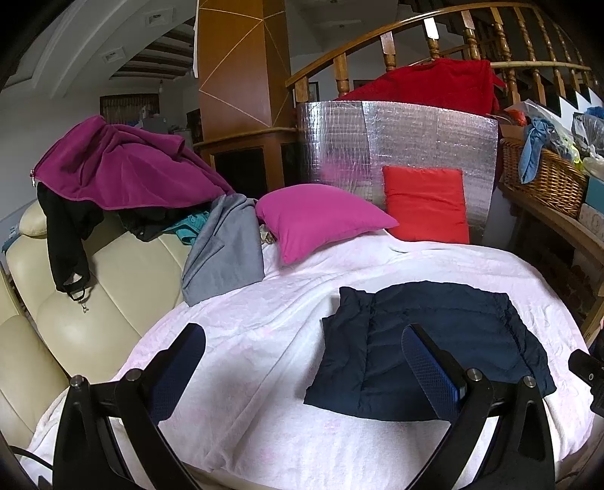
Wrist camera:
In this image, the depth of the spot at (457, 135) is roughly 789 millimeters.
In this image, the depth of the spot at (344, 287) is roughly 500 millimeters.
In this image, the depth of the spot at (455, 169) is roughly 877 millimeters.
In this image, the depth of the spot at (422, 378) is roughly 83 millimeters.
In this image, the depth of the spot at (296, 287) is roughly 633 millimeters.
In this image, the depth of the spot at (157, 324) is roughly 505 millimeters.
